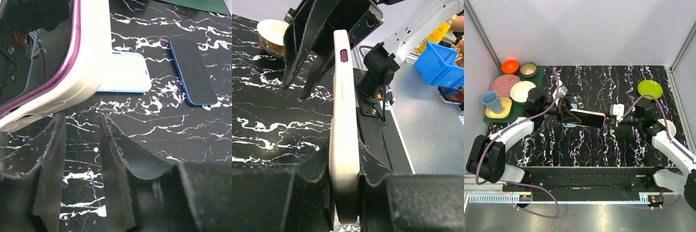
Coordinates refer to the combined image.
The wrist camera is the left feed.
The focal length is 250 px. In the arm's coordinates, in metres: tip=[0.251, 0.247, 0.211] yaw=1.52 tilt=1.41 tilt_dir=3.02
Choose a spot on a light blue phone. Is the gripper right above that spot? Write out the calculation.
Light blue phone: pixel (123, 73)
Going straight down, the gripper lands at: (27, 178)
Gap right in the image ≈ 0.145 m
Gap up in the image ≈ 0.180 m
Image right, in the arm's axes = (cos(yaw), sin(yaw)) = (cos(1.52), sin(1.52)) = (0.051, 0.999)
Image up, in the arm's axes = (-sin(yaw), cos(yaw)) = (-0.999, 0.051)
Move = gap right · image right + gap up · image up = 0.145 · (0.051, 0.999) + 0.180 · (-0.999, 0.051) = (-0.172, 0.154) m
New position = tip + move = (0.251, 0.247) + (-0.172, 0.154) = (0.079, 0.401) m
Length of the move = √((-0.172)² + 0.154²) = 0.231 m
Lined up (within 0.02 m)? 0.231 ≥ 0.02, so no
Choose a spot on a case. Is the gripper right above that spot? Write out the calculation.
Case: pixel (92, 39)
Going straight down, the gripper lands at: (27, 178)
Gap right in the image ≈ -0.026 m, after correcting for the viewing angle (in raw pixels, the point is right of the landing spot)
Gap up in the image ≈ -0.012 m, after correcting for the viewing angle (in raw pixels, the point is above the landing spot)
Image right, in the arm's axes = (cos(yaw), sin(yaw)) = (cos(1.52), sin(1.52)) = (0.051, 0.999)
Image up, in the arm's axes = (-sin(yaw), cos(yaw)) = (-0.999, 0.051)
Move = gap right · image right + gap up · image up = -0.026 · (0.051, 0.999) + (-0.012) · (-0.999, 0.051) = (0.011, -0.027) m
New position = tip + move = (0.251, 0.247) + (0.011, -0.027) = (0.262, 0.220) m
Length of the move = √(0.011² + (-0.027)²) = 0.029 m
Lined up (within 0.02 m)? 0.029 ≥ 0.02, so no
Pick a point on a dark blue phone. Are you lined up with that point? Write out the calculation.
Dark blue phone: pixel (192, 71)
Going straight down, the gripper lands at: (27, 178)
Gap right in the image ≈ 0.297 m
Gap up in the image ≈ 0.211 m
Image right, in the arm's axes = (cos(yaw), sin(yaw)) = (cos(1.52), sin(1.52)) = (0.051, 0.999)
Image up, in the arm's axes = (-sin(yaw), cos(yaw)) = (-0.999, 0.051)
Move = gap right · image right + gap up · image up = 0.297 · (0.051, 0.999) + 0.211 · (-0.999, 0.051) = (-0.196, 0.307) m
New position = tip + move = (0.251, 0.247) + (-0.196, 0.307) = (0.055, 0.554) m
Length of the move = √((-0.196)² + 0.307²) = 0.364 m
Lined up (within 0.02 m)? 0.364 ≥ 0.02, so no
